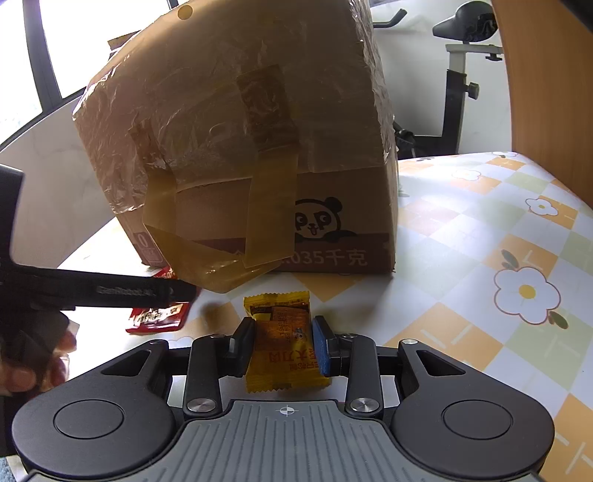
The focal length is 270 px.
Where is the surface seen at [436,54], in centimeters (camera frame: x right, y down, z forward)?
(60.3, -80.2, 74.1)

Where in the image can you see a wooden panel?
[549, 74]

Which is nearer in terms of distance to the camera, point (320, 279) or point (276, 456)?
point (276, 456)

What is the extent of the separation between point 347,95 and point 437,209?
173 millimetres

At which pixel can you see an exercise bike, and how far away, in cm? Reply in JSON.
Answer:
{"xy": [460, 74], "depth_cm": 55.2}

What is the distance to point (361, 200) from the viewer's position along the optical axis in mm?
166

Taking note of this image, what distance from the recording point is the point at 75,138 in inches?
33.13

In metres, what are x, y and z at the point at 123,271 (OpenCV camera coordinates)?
(-0.220, 0.019, 0.336)

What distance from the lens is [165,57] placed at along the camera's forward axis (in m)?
0.136

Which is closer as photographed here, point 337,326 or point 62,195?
point 337,326

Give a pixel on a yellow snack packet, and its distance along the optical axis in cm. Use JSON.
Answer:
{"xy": [284, 349], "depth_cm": 12.6}

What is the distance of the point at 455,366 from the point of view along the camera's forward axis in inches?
2.64

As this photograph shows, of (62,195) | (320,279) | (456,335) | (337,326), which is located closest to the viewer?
(456,335)

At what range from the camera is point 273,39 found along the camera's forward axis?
0.385 ft

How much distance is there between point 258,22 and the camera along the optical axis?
11.1 centimetres

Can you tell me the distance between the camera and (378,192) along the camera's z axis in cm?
15.9

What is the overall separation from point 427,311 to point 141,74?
257 millimetres

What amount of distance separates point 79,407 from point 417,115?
4.406 feet

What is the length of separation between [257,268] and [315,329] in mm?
71

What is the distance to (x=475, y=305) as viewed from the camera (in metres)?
0.145
